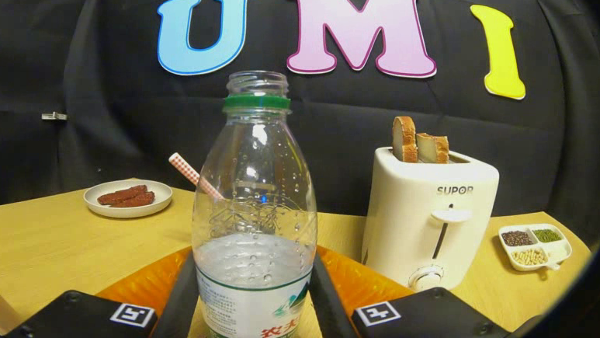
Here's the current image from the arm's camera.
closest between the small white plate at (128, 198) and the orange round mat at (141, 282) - the orange round mat
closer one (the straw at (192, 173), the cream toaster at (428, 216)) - the cream toaster
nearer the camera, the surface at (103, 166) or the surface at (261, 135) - the surface at (261, 135)
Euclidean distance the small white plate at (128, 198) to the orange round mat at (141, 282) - 0.44 metres
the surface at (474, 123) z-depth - 0.49 metres
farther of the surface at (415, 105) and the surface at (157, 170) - the surface at (157, 170)
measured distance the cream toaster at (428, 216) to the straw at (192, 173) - 0.25 metres
